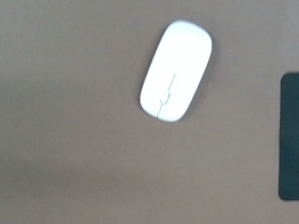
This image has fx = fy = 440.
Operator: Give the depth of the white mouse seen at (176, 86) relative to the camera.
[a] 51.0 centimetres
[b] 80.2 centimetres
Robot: a
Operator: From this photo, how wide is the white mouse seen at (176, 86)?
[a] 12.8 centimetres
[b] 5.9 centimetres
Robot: b
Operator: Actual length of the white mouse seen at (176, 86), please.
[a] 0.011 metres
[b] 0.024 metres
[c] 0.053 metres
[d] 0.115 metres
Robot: d
